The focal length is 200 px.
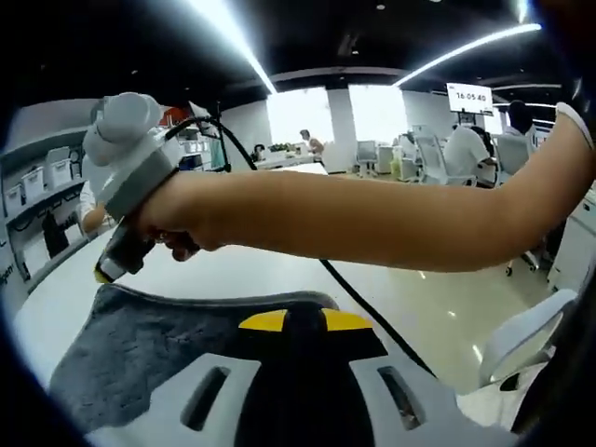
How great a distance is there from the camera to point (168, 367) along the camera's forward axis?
9.8 centimetres

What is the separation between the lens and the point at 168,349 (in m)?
0.115

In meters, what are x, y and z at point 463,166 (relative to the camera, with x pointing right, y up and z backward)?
(1.328, 0.470, -1.159)

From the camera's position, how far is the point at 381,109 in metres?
4.612

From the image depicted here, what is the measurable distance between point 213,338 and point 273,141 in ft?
18.198

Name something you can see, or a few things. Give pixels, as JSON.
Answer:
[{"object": "grey towel", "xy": [149, 346]}]

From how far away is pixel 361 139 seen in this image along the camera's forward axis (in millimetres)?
4947

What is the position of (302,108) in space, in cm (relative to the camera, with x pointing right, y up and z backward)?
(2.3, 317.5, -478.9)

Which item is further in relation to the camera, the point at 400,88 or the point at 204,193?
the point at 400,88

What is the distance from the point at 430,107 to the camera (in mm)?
4390

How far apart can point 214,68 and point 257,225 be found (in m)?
4.116

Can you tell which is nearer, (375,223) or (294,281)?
(375,223)

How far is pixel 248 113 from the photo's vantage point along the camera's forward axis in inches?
190.75

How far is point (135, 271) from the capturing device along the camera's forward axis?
0.417ft

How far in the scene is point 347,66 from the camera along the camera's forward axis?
357.3 cm

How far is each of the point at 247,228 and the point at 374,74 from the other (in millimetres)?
6036

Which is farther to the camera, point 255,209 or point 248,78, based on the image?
point 248,78

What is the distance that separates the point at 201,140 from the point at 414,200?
15.800 ft
